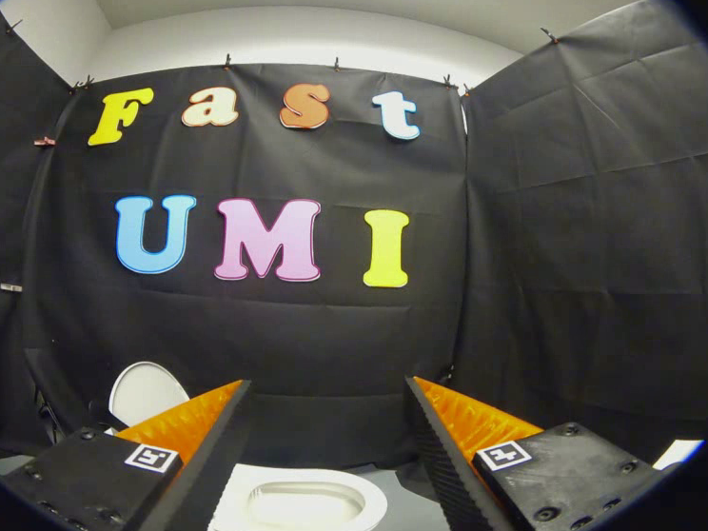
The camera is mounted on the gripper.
Which sits closer to the camera, the spot at pixel <88, 142> or the white rounded panel @ <147, 390>, in this frame? the white rounded panel @ <147, 390>
How far into the scene is the spot at pixel <139, 48>, counting from the camera (cm)? about 91.5 cm
Checking: how far is the spot at pixel <166, 165> from my camera right now (cm)? about 95.4 cm
How far away from the viewer does the spot at pixel <559, 413> sit (cm)? about 74.7 cm
Report the point-to-point distance between the white rounded panel @ <147, 390> and the spot at pixel <88, 142>. In cm, please. about 121.8 cm
closest to cam between the spot at pixel <363, 92> and the spot at pixel <580, 241>? the spot at pixel <580, 241>
How far away does the spot at pixel <310, 352> sit from the point where this was shot (cm)? about 108.7 cm
Distance, the spot at pixel <559, 413> to the spot at pixel <166, 165> (cm)? about 178.1 cm
